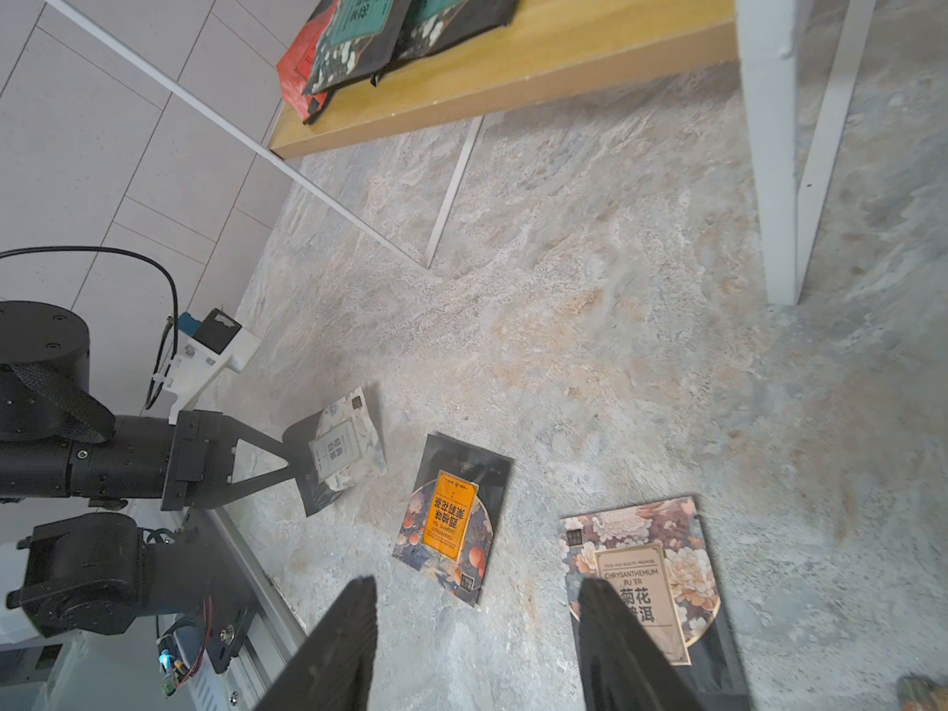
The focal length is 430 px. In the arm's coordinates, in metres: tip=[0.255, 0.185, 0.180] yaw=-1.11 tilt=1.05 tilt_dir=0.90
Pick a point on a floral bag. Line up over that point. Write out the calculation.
Floral bag: at (645, 583)
Going straight down, the gripper lands at: (669, 582)
Gap right in the picture ≈ -0.013 m
Gap up in the picture ≈ 0.000 m
Picture right, in the arm's axes = (cos(yaw), sin(yaw)) = (cos(-1.11), sin(-1.11)) = (0.445, -0.896)
Picture up, in the arm's axes = (-sin(yaw), cos(yaw)) = (0.896, 0.445)
Move = gap right · picture right + gap up · picture up = -0.013 · (0.445, -0.896) + 0.000 · (0.896, 0.445) = (-0.006, 0.012) m
New position = tip + move = (0.255, 0.185) + (-0.006, 0.012) = (0.249, 0.197) m
Length of the move = √((-0.006)² + 0.012²) = 0.013 m
Lined up before moving (within 0.02 m)? 0.013 < 0.02, so yes
